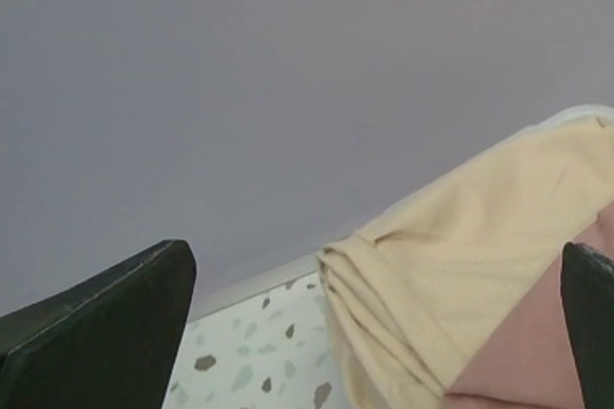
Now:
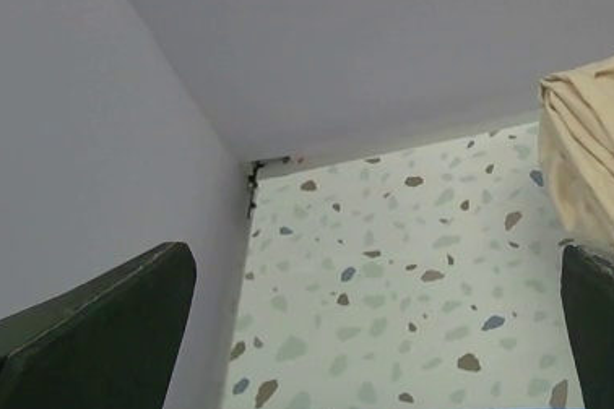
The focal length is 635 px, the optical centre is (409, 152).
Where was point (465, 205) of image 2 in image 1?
[267, 385]
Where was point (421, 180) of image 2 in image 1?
[213, 360]
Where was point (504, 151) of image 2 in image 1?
[303, 306]
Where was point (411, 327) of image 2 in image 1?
out of view
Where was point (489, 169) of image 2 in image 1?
[290, 332]
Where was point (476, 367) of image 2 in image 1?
out of view
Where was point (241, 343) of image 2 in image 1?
out of view
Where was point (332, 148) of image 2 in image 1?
hidden
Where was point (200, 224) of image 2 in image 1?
out of view
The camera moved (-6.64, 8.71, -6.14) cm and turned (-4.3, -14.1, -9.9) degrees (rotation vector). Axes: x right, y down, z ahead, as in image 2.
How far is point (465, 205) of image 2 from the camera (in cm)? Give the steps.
In image 1: (267, 385)
Lens distortion: small
Without the rotation = (267, 385) rotated by (4.3, 14.1, 9.9) degrees = (395, 313)
Shift in y = 313 - 205 = 108 px
Pixels from centre = 313 - 152 = 161 px
Depth = (focal length · move down - pixels from centre · move ahead) / shift = (635 · 8.71 - 161 · (-6.14)) / 108 = (5530.85 - (-988.54)) / 108 = 6519.39 / 108 = 60.4 cm
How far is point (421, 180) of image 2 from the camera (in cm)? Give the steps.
In image 1: (213, 360)
Lens distortion: small
Without the rotation = (213, 360) rotated by (4.3, 14.1, 9.9) degrees = (350, 279)
Shift in y = 279 - 180 = 99 px
Pixels from centre = 279 - 152 = 127 px
Depth = (focal length · move down - pixels from centre · move ahead) / shift = (635 · 8.71 - 127 · (-6.14)) / 99 = (5530.85 - (-779.78)) / 99 = 6310.63 / 99 = 63.7 cm
